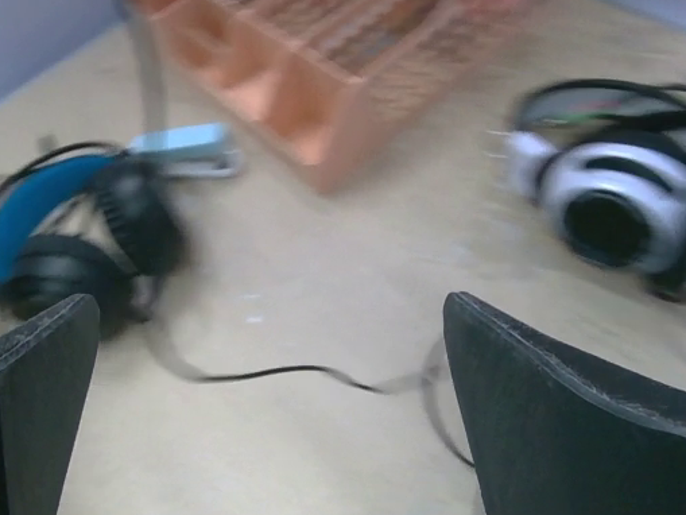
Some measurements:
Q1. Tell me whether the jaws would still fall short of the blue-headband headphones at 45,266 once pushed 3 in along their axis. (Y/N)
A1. Y

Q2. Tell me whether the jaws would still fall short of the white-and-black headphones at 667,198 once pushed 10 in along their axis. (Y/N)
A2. N

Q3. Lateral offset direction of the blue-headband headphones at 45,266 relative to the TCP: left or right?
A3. left

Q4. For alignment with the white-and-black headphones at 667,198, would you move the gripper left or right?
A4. right

